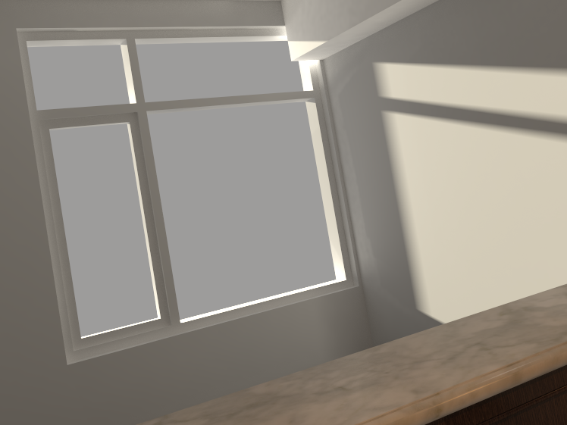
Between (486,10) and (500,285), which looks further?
(500,285)

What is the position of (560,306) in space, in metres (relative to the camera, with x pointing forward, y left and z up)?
(1.25, -0.52, -0.18)

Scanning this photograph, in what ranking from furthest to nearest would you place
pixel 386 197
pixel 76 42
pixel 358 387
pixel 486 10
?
pixel 386 197 → pixel 76 42 → pixel 486 10 → pixel 358 387

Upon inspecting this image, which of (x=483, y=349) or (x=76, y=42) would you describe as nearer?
(x=483, y=349)

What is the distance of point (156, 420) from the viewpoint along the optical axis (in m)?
1.02

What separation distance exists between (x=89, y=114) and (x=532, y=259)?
305 centimetres

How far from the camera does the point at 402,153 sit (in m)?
4.80

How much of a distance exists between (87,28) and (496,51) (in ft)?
9.03

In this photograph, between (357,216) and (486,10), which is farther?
(357,216)

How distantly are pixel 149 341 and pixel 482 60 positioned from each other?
289 centimetres

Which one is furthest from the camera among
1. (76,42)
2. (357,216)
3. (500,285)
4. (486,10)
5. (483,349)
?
(357,216)

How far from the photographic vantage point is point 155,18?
15.9 feet

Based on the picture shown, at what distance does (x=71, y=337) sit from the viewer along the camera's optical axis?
4545 mm

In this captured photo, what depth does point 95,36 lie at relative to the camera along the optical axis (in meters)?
4.71

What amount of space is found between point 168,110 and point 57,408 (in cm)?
215

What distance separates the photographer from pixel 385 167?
5.00 metres

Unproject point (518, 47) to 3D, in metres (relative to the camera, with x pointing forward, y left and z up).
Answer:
(3.70, -1.34, 0.94)

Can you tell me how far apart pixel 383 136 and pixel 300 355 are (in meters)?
1.79

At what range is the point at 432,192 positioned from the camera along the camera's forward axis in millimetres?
4575

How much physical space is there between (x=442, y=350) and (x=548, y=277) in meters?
2.99

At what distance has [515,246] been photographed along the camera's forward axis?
3.99 meters

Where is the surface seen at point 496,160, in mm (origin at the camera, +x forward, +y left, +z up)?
(4002, -1299, 313)

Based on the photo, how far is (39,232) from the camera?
4387 mm
